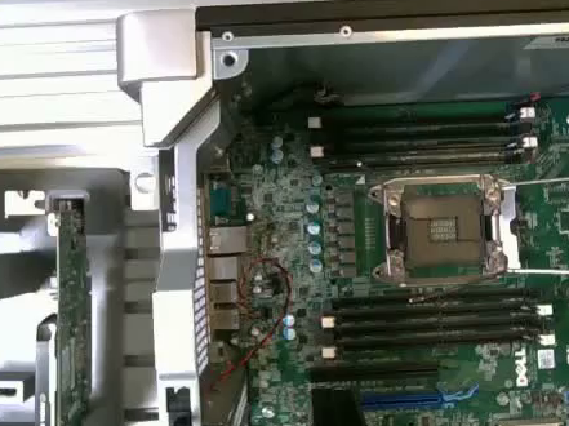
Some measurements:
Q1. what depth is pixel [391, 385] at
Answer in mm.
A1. 358

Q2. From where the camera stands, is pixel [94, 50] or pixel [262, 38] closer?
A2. pixel [262, 38]

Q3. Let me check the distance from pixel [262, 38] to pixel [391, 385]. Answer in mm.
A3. 257

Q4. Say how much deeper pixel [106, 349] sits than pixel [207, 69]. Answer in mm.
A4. 158

